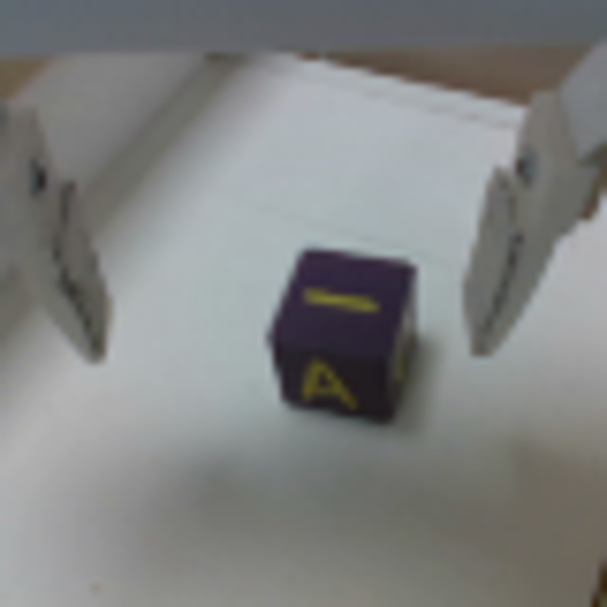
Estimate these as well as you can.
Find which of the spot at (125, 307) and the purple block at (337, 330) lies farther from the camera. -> spot at (125, 307)
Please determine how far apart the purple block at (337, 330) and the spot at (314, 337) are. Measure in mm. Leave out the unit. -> 7
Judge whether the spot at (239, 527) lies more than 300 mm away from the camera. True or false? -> false
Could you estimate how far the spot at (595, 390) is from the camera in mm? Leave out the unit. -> 237
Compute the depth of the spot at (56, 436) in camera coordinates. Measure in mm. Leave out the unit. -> 249
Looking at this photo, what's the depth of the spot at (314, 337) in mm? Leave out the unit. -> 217
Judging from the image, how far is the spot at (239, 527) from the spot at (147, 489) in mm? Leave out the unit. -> 30
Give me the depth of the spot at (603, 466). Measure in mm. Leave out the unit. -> 223
